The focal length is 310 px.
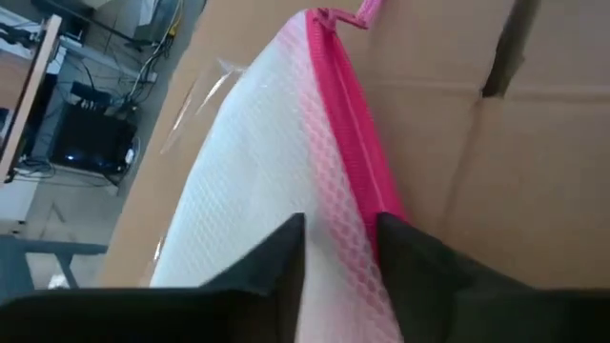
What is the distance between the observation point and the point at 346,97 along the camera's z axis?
0.134 m

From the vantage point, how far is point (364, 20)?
0.166 meters

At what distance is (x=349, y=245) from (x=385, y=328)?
1.20 inches

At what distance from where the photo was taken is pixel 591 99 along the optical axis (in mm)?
104

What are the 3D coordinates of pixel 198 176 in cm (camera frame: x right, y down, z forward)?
(-6.3, 0.1, 17.7)

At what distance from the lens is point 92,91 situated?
288.5 cm

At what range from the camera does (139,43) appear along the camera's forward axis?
301.8 centimetres

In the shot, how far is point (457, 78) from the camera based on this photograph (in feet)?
0.441

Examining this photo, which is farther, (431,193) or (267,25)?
(267,25)

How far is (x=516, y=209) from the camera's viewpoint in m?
0.110

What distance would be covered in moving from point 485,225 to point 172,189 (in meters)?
0.214

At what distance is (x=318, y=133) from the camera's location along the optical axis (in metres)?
0.132

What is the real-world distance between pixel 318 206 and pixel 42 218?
13.736 ft

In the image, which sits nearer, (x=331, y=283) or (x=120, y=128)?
(x=331, y=283)

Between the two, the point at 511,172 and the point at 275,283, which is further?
the point at 511,172

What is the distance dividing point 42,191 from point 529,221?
4324mm

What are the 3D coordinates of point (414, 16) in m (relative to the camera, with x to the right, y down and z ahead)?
(0.054, -0.080, 0.155)
